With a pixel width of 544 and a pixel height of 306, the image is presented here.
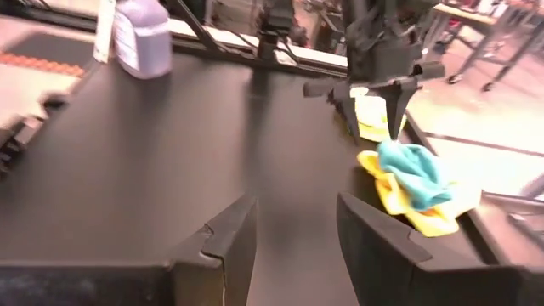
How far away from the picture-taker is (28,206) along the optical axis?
0.333 meters

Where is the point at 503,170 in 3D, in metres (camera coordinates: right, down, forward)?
(1.837, 0.126, 2.178)

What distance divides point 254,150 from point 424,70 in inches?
11.45

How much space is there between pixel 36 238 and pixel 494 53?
4.483 metres

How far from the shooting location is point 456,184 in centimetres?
47.5

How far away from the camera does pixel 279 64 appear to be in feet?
2.406

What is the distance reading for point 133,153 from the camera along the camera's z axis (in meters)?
0.429

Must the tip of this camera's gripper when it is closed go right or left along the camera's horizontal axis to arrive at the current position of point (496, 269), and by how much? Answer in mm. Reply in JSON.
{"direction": "right", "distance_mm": 22}

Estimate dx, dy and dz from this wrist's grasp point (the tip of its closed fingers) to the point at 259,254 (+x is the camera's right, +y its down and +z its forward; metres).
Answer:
(-0.029, 0.113, 0.252)

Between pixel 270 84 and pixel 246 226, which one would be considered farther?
pixel 270 84

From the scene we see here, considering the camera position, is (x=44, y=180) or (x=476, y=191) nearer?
(x=44, y=180)

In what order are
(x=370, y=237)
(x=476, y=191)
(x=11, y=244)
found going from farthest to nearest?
(x=476, y=191)
(x=11, y=244)
(x=370, y=237)

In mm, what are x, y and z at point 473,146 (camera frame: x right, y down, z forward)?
(1717, -69, 2342)

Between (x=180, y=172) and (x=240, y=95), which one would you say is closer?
(x=180, y=172)

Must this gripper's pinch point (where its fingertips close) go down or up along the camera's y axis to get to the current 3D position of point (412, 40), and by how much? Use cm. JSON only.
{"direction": "up", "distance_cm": 14.8}

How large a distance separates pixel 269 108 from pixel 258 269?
0.358 metres

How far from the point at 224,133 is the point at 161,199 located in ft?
0.578

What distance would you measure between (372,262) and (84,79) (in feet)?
2.045

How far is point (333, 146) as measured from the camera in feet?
1.849

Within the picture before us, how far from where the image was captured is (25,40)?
57.8cm

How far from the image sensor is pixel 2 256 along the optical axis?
0.291m

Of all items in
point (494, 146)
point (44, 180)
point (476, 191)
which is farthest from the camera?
point (494, 146)

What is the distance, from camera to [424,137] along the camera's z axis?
2.099 feet

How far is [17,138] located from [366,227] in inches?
18.85

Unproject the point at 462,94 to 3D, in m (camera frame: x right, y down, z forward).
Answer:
(2.154, -0.684, 3.110)

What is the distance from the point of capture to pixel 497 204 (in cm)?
183.2

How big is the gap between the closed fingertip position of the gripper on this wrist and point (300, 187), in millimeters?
356
